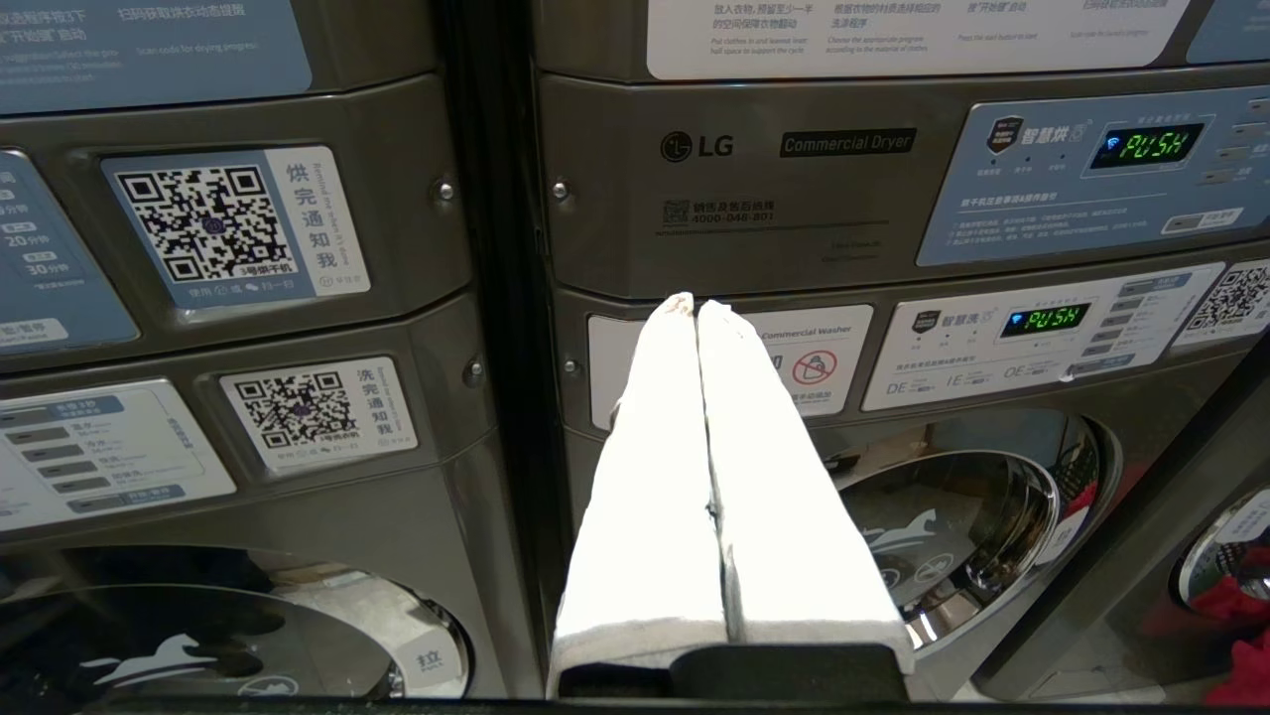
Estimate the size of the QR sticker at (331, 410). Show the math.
True size ≈ 9.8 cm
Edges: (243, 423), (405, 400)
Apparent size = sqrt((405 - 243)^2 + (423 - 400)^2) = 164 px
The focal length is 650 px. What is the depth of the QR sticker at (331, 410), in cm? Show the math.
Distance = focal length * true size / apparent size = 650 * 9.8 / 164 = 38.8 cm
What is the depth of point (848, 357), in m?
0.466
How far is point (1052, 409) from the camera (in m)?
0.572
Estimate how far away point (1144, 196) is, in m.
0.417
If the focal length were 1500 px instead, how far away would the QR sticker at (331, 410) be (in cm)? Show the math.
Distance = focal length * true size / apparent size = 1500 * 9.8 / 164 = 89.6 cm
